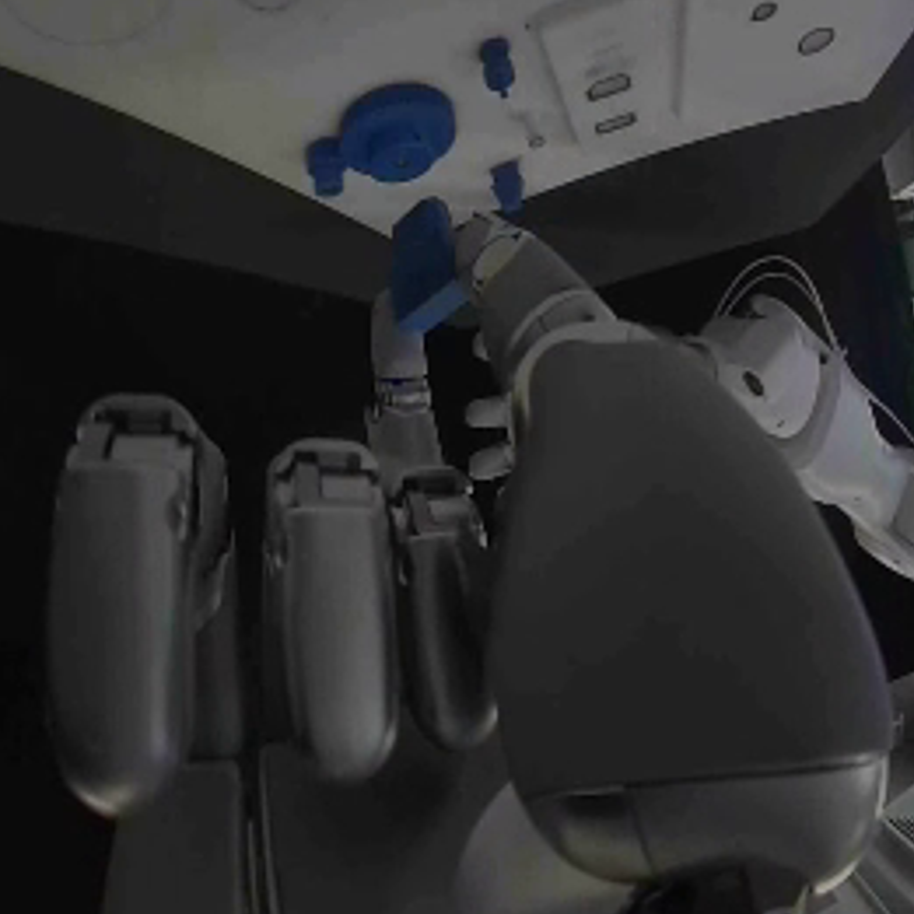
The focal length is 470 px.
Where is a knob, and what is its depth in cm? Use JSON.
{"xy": [397, 124], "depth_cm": 20.4}
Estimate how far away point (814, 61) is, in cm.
20.9
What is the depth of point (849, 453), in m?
0.365
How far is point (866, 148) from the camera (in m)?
0.352
